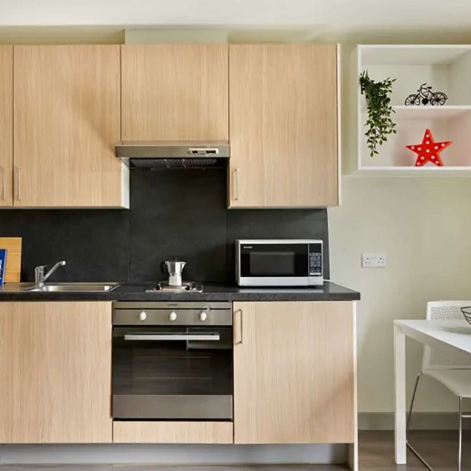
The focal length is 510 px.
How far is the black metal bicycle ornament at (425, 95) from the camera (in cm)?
318.4
